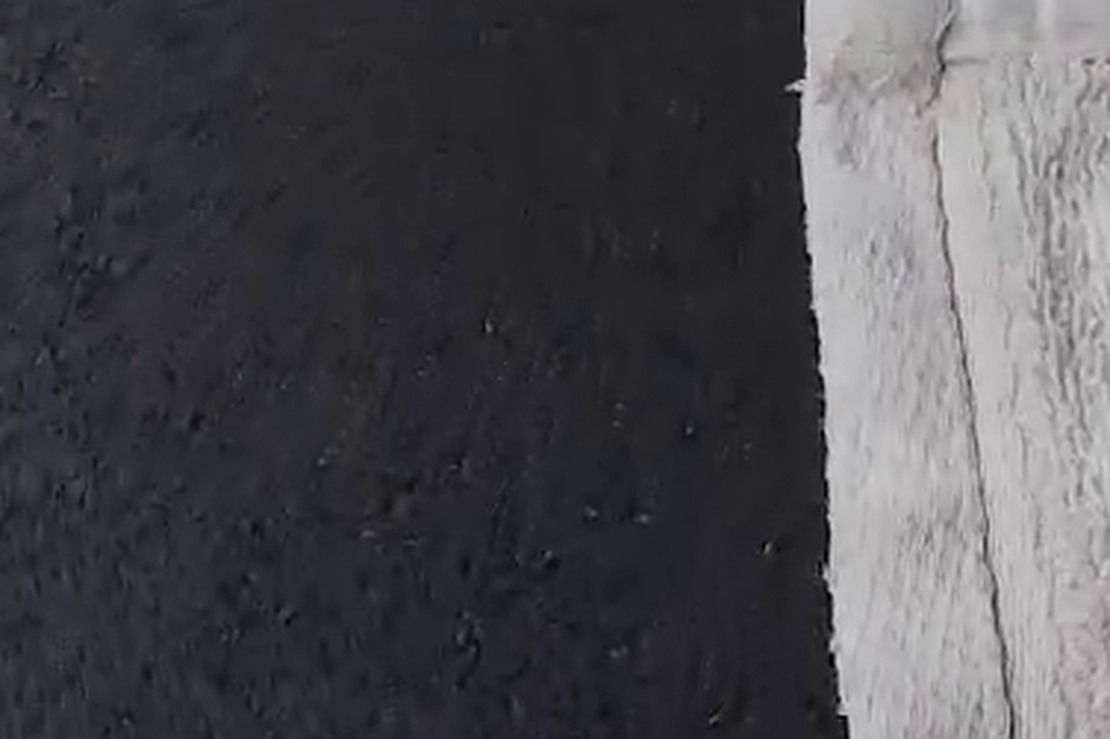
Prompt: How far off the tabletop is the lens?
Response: The camera is at 5.2 inches.

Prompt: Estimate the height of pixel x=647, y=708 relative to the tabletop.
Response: It's 0.0 inches up.

